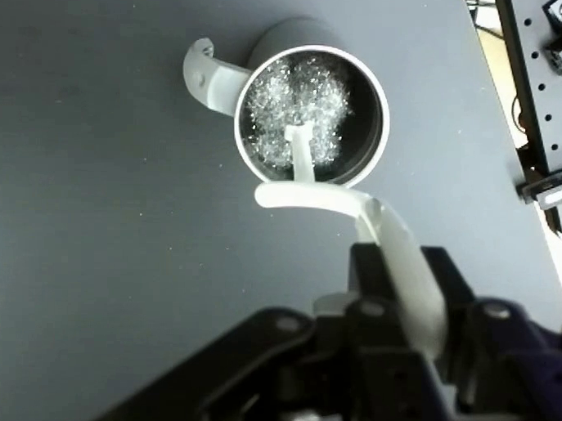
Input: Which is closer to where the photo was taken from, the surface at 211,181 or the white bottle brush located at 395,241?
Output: the white bottle brush located at 395,241
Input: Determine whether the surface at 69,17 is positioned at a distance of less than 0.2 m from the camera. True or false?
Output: false
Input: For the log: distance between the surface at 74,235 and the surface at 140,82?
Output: 0.169 m
